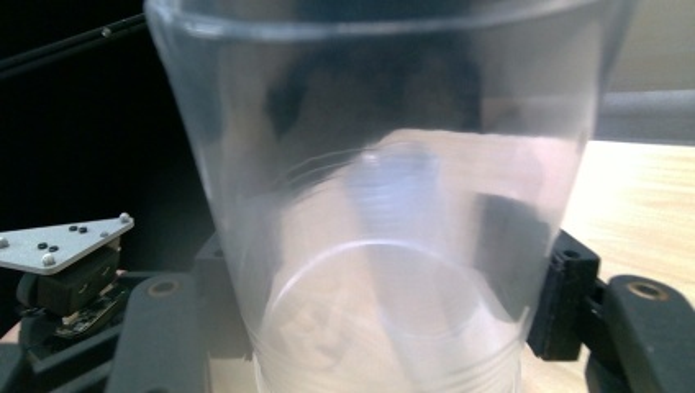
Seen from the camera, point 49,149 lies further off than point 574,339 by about 92.5 cm.
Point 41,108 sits 98.1 cm from the camera.
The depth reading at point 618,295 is 6.3 cm.
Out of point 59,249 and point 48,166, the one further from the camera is point 48,166.
